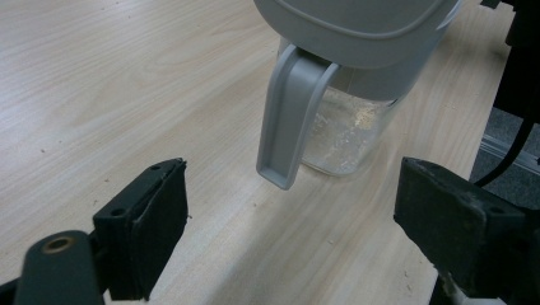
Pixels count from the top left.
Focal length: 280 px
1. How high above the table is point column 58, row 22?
around 0.0 centimeters
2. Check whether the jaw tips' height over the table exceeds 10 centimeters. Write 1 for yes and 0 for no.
0
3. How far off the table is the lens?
around 15.2 centimeters
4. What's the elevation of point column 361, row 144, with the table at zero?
around 3.4 centimeters
